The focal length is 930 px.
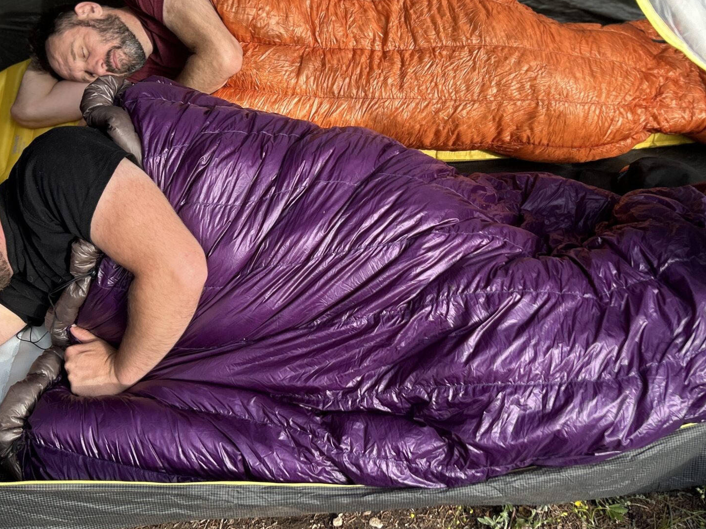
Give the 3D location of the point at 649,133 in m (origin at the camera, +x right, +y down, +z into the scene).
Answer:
(0.90, -0.40, 2.82)

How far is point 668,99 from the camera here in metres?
2.72

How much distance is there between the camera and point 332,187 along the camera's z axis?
218cm

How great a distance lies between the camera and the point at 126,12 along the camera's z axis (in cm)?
284

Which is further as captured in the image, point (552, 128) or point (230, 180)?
point (552, 128)

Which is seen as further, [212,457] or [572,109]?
[572,109]

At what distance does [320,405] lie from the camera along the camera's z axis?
2171 millimetres

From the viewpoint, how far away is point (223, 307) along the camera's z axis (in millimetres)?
2169

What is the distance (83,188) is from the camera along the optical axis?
197cm

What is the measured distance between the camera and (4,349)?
2361mm

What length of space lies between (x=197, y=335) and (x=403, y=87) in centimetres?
100

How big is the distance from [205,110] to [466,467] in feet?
3.35

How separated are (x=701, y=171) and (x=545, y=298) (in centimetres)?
90

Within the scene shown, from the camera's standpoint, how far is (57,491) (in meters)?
2.15

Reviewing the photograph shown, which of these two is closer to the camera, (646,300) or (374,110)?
(646,300)

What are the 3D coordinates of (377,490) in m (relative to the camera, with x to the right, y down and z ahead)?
(0.05, 0.52, 2.19)

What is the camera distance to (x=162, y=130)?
2149mm

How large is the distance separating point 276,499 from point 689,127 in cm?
161

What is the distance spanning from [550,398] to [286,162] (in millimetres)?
798

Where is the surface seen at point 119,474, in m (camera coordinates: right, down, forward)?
(-0.53, 0.47, 2.15)

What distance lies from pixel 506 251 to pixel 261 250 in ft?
1.88
